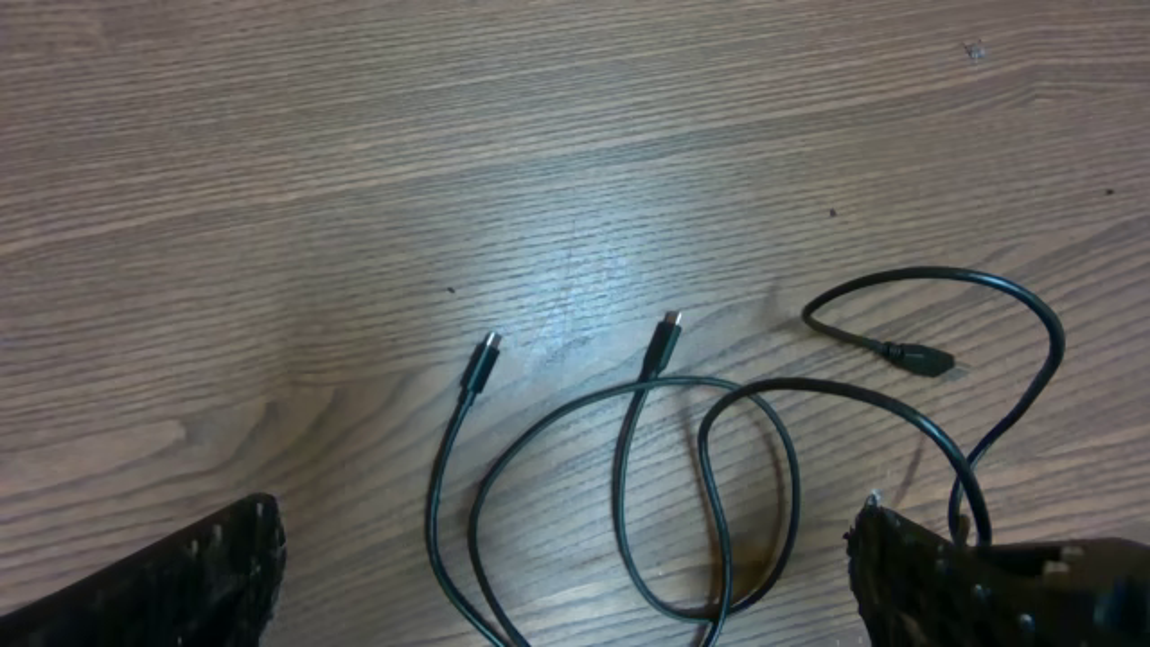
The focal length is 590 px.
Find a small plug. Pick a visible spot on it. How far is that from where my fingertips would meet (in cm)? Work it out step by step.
Where the fingertips would meet: pixel (571, 531), depth ~ 9.5 cm
Small plug: pixel (917, 358), depth ~ 31.2 cm
Ahead = object depth - fingertip depth = 31.2 - 9.5 = 21.7 cm
Right of the fingertips ~ 18.3 cm
Down from the fingertips ~ -1.5 cm
Total distance = sqrt(ahead**2 + right**2 + down**2) = sqrt(21.7**2 + 18.3**2 + (-1.5)**2) = 28.4 cm
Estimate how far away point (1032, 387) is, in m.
0.33
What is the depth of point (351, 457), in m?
0.27
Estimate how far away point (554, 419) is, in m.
0.28
